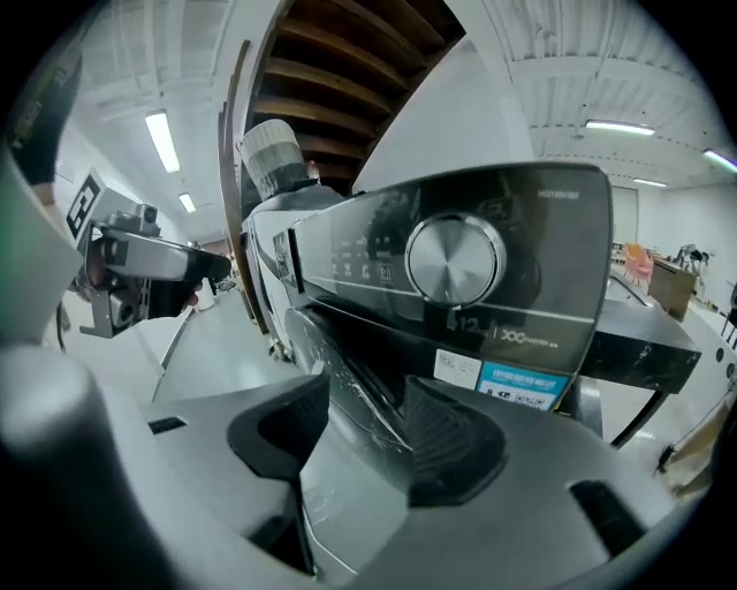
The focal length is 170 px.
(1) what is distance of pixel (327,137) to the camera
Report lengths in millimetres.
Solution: 1274 mm
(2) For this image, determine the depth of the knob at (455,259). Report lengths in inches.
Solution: 4.0 in
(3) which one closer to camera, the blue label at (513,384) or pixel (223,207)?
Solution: the blue label at (513,384)
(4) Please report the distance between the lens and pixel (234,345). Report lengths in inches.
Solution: 60.5 in
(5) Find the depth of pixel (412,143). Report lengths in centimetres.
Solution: 128.7 cm
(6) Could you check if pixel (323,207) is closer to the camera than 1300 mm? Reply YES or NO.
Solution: YES
